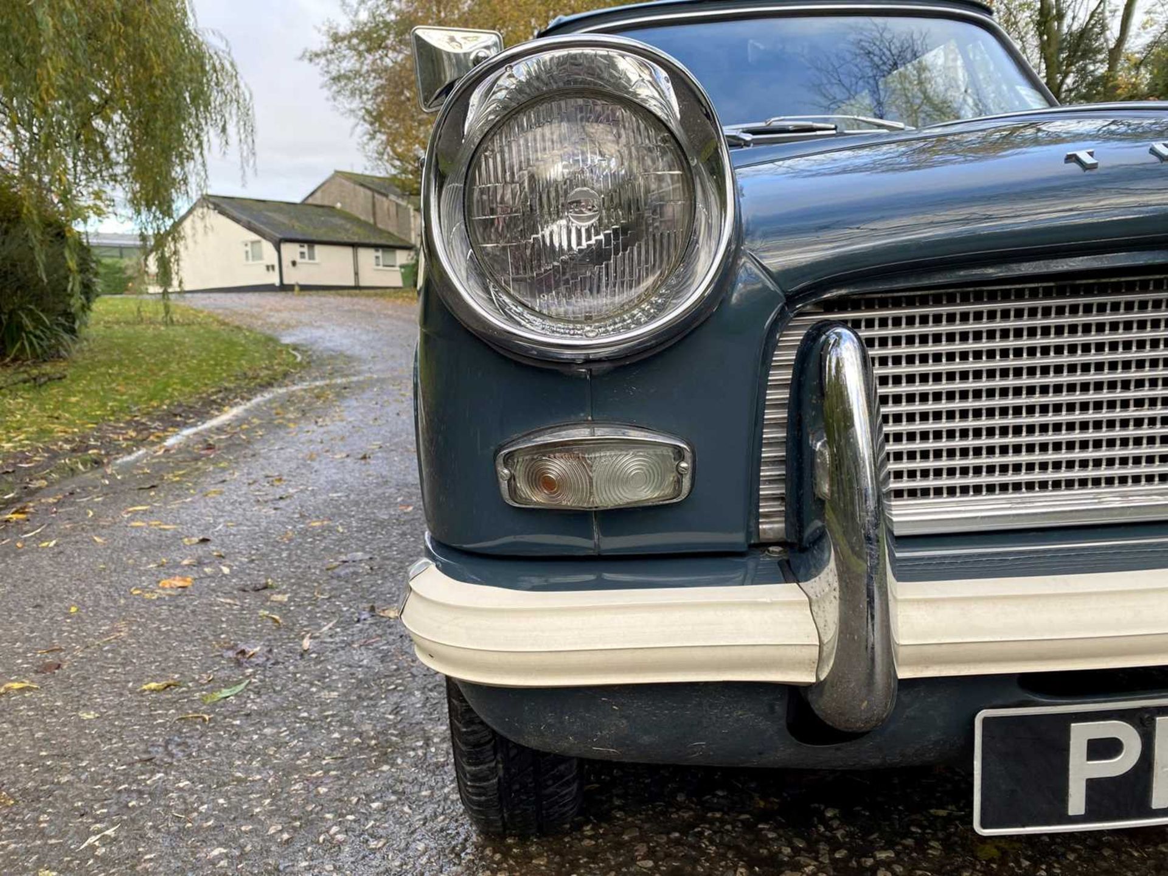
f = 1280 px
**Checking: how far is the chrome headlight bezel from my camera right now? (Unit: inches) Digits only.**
38.2

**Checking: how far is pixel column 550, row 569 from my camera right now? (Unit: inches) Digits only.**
39.7

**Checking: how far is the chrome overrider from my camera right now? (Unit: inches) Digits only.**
36.2

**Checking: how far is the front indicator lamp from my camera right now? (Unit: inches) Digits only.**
39.2

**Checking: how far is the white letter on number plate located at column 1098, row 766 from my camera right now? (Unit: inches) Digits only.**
37.9

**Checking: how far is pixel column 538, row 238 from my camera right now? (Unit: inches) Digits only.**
38.9

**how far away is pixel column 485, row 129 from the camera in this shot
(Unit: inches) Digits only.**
38.4

